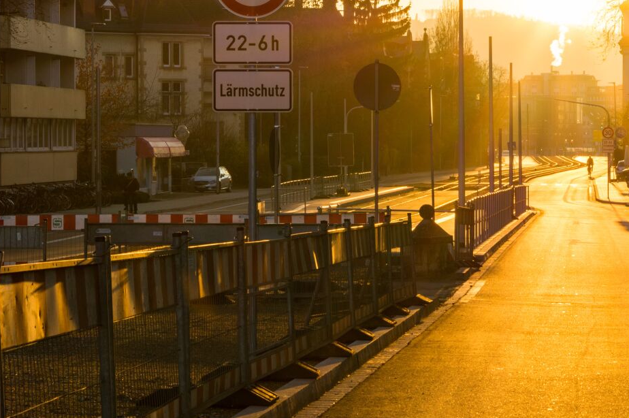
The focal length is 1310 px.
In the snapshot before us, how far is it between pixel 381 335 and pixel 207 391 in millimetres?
4963

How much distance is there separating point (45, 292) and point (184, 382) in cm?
203

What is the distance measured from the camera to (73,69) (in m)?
62.3

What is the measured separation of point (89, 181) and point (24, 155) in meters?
3.61

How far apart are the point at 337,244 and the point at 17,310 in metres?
6.49

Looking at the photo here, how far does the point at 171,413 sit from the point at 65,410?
1474mm

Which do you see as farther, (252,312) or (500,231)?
(500,231)

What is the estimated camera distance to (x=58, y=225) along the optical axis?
26.9 m

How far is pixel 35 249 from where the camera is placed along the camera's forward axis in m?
20.7

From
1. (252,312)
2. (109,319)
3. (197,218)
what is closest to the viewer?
(109,319)

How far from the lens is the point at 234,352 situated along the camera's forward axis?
8.56 m

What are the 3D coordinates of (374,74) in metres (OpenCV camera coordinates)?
(0.78, -1.75, 17.07)

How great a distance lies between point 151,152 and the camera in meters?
63.3

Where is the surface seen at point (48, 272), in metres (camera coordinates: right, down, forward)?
(-1.11, 0.26, 5.55)

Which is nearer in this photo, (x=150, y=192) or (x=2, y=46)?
(x=2, y=46)

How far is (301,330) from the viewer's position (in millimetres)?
10404

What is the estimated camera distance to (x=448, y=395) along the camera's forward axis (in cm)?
957

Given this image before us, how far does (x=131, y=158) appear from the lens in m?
67.3

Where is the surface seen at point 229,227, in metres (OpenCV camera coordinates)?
(-1.26, 0.27, 19.53)

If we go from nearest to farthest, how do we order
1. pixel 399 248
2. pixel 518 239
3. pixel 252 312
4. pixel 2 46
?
pixel 252 312, pixel 399 248, pixel 518 239, pixel 2 46

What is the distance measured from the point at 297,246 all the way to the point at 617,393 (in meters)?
2.62

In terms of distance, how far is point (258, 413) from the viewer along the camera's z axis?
8203 mm
